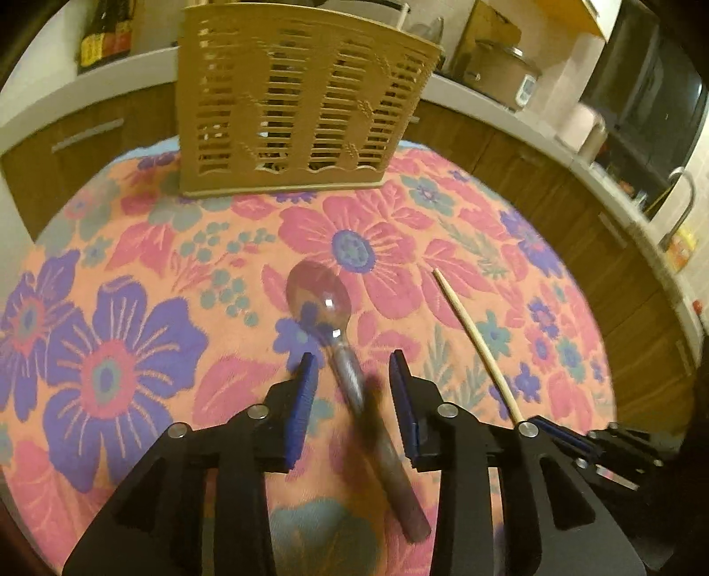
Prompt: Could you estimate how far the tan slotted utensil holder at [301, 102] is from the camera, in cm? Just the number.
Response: 14.6

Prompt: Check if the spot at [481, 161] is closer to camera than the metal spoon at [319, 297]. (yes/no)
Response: no

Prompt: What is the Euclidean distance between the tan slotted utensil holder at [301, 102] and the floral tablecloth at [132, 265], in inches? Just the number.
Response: 5.9

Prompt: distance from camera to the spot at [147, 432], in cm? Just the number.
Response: 8.5

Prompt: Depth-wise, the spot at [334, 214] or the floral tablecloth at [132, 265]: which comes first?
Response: floral tablecloth at [132, 265]

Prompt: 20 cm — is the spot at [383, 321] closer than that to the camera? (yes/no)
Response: yes

